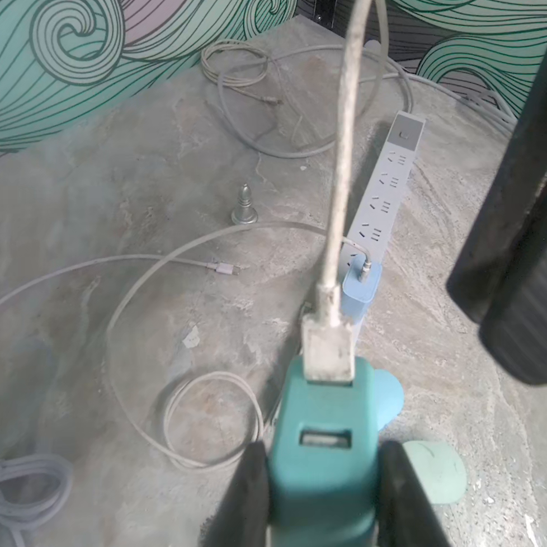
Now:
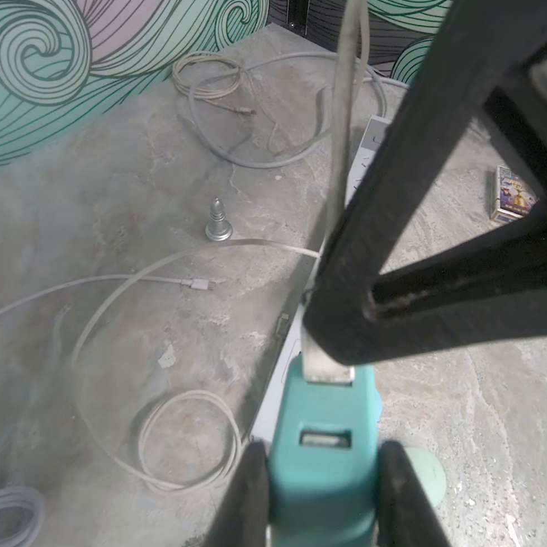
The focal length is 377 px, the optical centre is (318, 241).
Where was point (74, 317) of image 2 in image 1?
[102, 294]
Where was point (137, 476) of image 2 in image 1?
[162, 451]
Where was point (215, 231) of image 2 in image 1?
[241, 217]
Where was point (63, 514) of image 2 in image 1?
[88, 484]
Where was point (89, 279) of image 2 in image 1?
[117, 257]
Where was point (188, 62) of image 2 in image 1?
[216, 49]
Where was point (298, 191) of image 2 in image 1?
[323, 182]
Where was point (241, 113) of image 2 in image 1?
[268, 102]
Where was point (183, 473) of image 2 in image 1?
[205, 452]
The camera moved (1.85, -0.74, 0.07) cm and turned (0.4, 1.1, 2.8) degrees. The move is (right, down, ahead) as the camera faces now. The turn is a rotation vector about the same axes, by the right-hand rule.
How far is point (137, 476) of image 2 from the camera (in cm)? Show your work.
Match in image 1: (162, 451)
Lens distortion: small, but non-square pixels can throw off triangulation
Depth by eye ≈ 28.7 cm
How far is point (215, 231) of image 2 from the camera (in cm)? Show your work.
Match in image 1: (241, 217)
Lens distortion: small
Corrected for the turn = (241, 217) rotated by (-0.4, -1.1, -2.8) degrees = (232, 224)
Shift in x = 232 - 215 = 17 px
Pixels from centre = 232 - 318 = -86 px
Depth = (focal length × move right - pixels from centre × move ahead) / shift = (377 × 1.85 - (-86) × 0.07) / 17 = (697.45 - (-6.02)) / 17 = 703.47 / 17 = 41.4 cm
